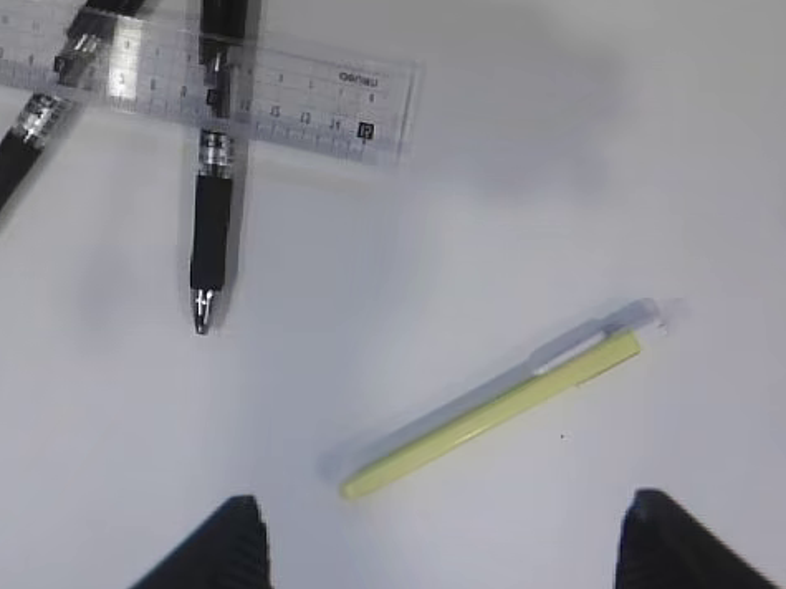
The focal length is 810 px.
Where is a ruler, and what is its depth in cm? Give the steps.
Position in the image: (321, 100)
Endpoints: (149, 115), (168, 17)
Span in the image = √((168 − 149)² + (115 − 17)²) = 100 px
Real span ≈ 3.3 cm
Depth = focal length × real span / span in the image = 810 × 3.3 / 100 = 26.7 cm
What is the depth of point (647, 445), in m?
0.291
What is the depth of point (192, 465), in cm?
29.5
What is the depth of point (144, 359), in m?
0.290
